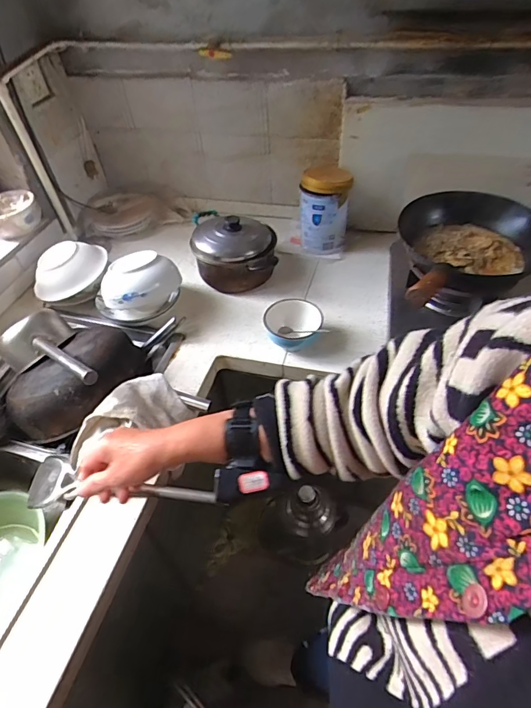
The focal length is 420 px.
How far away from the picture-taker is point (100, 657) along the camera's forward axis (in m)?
1.08

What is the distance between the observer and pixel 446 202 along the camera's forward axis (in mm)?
930

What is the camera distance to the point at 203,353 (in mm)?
945

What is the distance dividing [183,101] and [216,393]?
77.3 cm

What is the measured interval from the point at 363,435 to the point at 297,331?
1.790ft

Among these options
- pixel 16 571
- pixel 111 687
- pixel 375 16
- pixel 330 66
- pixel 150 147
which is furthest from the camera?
pixel 16 571

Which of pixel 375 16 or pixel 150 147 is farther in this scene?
pixel 150 147

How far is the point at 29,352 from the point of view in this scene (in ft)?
2.92

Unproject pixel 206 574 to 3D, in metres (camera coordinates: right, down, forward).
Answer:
(-0.185, 0.693, 1.322)

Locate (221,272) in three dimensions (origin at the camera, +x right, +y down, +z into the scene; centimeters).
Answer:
(-10.6, -19.4, 100.1)

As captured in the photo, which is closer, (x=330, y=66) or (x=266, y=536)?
(x=330, y=66)

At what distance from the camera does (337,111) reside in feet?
3.31

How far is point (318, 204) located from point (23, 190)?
0.78 m

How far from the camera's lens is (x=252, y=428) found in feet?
1.43

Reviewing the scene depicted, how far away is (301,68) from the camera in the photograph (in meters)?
0.97

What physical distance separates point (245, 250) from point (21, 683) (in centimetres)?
86.4

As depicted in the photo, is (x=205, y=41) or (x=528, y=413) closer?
(x=528, y=413)

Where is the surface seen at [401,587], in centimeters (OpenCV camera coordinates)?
(9.0, 15.4, 27.8)

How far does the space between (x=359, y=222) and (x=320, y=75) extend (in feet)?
1.21

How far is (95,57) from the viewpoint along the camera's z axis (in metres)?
1.09

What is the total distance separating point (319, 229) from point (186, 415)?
600 millimetres

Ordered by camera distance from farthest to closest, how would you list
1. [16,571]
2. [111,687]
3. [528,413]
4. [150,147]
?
[16,571] > [150,147] > [111,687] > [528,413]

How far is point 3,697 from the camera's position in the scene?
561mm
